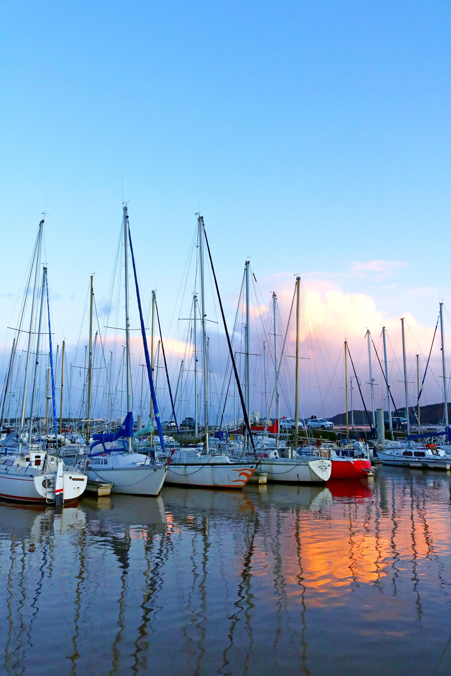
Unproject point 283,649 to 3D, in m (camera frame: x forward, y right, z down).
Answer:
(7.80, 0.89, 4.80)

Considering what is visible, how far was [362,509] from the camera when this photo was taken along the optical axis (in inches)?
893

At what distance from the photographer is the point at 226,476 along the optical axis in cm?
3008

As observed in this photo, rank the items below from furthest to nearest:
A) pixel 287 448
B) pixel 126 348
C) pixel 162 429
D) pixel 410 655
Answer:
pixel 162 429, pixel 287 448, pixel 126 348, pixel 410 655

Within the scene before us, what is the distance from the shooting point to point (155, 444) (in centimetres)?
4053

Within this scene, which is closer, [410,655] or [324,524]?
[410,655]

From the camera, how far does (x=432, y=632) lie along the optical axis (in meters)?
8.41

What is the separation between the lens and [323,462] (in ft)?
110

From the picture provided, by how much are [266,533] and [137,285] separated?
18.3 meters

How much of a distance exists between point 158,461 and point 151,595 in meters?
19.3

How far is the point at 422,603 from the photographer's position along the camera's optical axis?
9.80 metres

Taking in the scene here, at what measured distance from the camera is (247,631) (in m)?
8.48

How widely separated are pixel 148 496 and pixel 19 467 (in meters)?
6.49

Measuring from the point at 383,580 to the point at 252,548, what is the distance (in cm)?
428

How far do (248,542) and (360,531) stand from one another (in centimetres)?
426

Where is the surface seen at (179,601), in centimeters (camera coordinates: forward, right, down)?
(987, -89, 514)

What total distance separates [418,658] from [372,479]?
1238 inches

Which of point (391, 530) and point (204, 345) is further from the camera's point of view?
point (204, 345)

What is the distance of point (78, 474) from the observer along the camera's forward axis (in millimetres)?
23906

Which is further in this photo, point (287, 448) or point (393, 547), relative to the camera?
point (287, 448)

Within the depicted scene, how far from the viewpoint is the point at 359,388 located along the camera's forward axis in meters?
56.5

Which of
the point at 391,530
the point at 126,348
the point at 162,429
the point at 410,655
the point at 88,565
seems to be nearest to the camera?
the point at 410,655

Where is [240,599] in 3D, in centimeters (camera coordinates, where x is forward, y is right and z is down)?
(1002, 30, 517)
